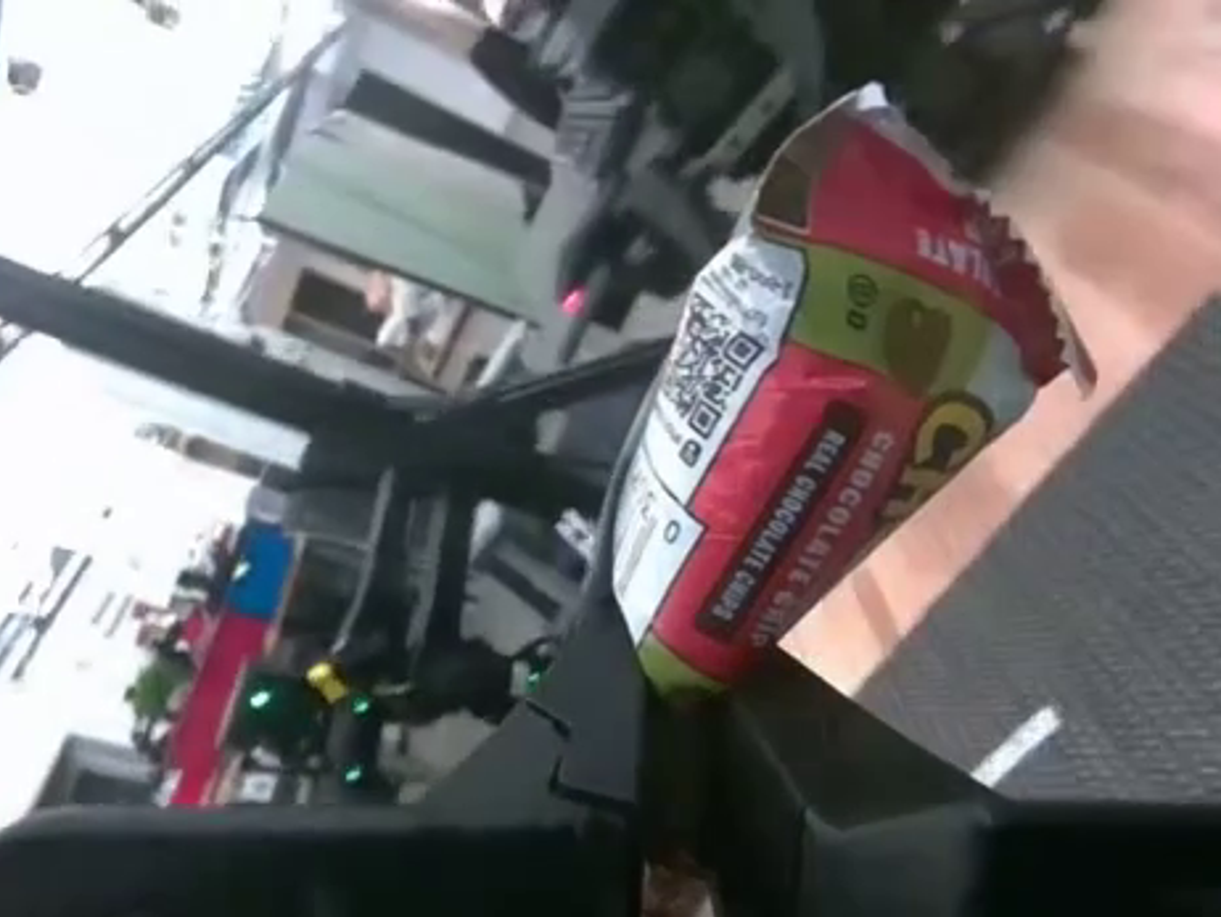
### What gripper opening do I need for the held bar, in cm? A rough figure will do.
Approximately 3 centimeters

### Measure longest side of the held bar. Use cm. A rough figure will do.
Approximately 5 centimeters

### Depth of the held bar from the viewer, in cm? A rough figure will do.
Approximately 7 centimeters

